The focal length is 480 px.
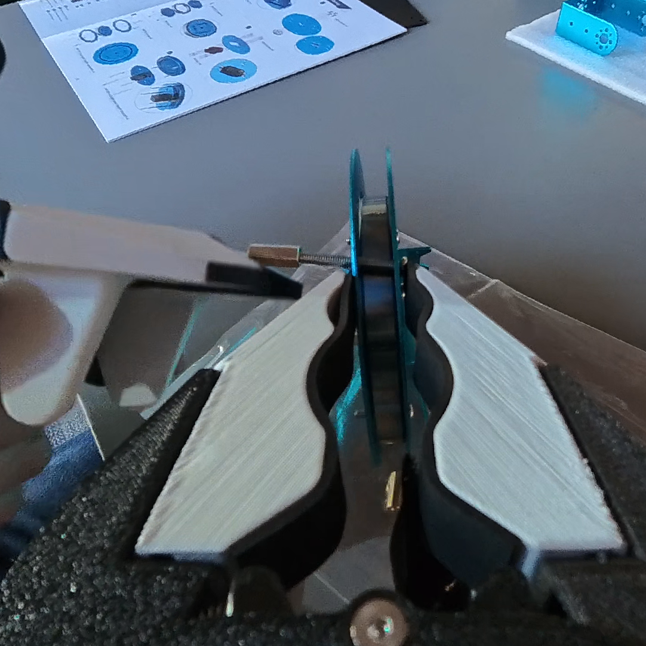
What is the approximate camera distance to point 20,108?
1.423 feet

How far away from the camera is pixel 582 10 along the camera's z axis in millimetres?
386

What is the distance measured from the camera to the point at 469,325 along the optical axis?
0.102 metres

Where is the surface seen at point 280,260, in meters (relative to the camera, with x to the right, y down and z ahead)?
(-0.012, -0.019, 0.149)

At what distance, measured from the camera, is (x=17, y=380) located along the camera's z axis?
0.472 ft

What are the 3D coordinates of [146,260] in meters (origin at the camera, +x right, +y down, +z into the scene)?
(-0.045, -0.017, 0.134)

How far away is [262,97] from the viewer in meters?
0.410

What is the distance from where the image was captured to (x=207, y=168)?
0.360m

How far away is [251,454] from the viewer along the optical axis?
79 mm

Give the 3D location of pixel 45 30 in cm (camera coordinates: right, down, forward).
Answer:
(-26.3, -28.4, 50.7)

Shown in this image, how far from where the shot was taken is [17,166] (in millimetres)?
386

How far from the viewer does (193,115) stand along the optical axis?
403 millimetres
